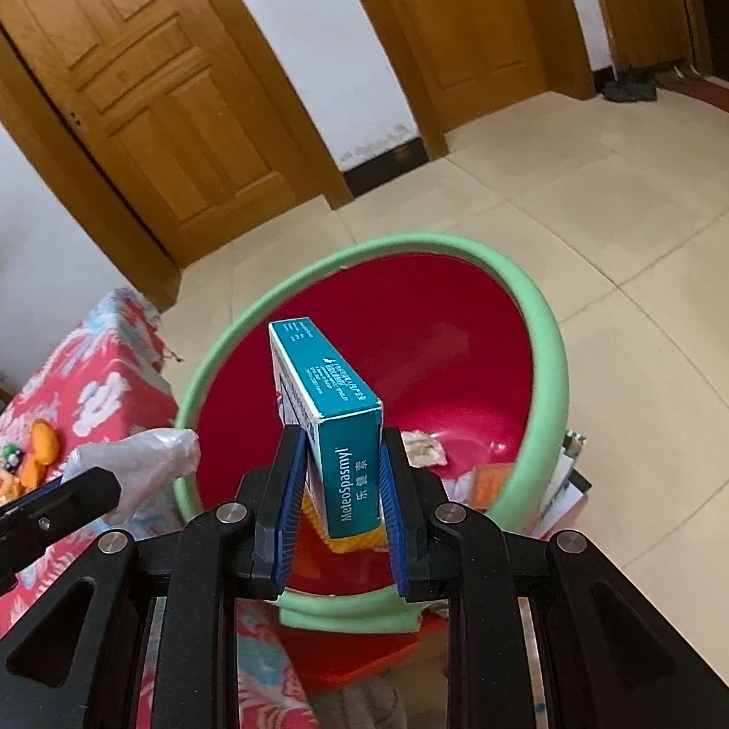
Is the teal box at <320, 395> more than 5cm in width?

No.

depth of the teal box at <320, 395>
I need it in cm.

About 11.5cm.

